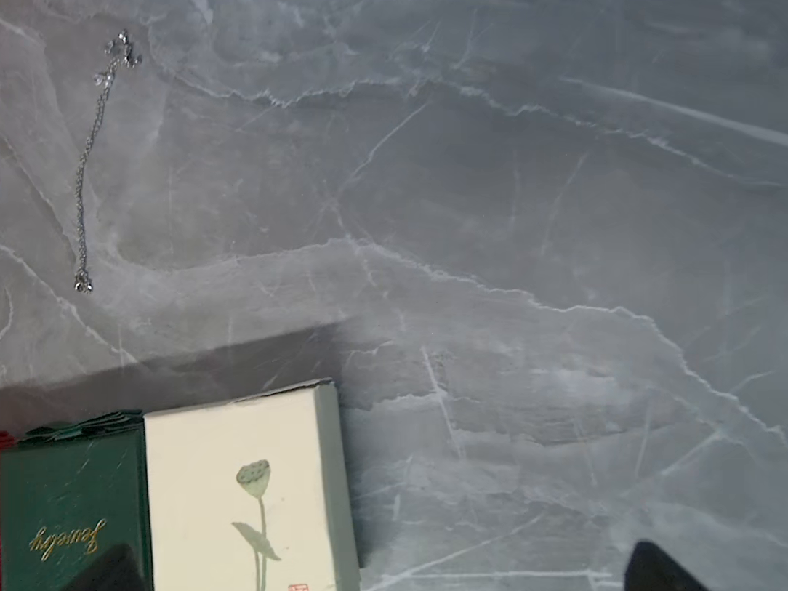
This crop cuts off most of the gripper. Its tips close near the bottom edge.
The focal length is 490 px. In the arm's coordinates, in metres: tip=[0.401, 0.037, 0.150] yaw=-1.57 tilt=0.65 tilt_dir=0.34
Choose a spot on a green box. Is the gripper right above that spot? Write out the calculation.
Green box: pixel (69, 507)
Where the gripper would land: (455, 453)
Offset right in the picture ≈ -0.181 m
Offset up in the picture ≈ -0.028 m
Picture right, in the arm's axes = (cos(yaw), sin(yaw)) = (cos(-1.57), sin(-1.57)) = (0.001, -1.000)
Picture up, in the arm's axes = (-sin(yaw), cos(yaw)) = (1.000, 0.001)
Move = offset right * picture right + offset up * picture up = -0.181 * (0.001, -1.000) + (-0.028) * (1.000, 0.001) = (-0.028, 0.181) m
Goal = tip + move = (0.401, 0.037) + (-0.028, 0.181) = (0.373, 0.218) m
Distance to move = sqrt((-0.028)^2 + 0.181^2) = 0.183 m
Lined up (within 0.02 m)? 0.183 >= 0.02, so no
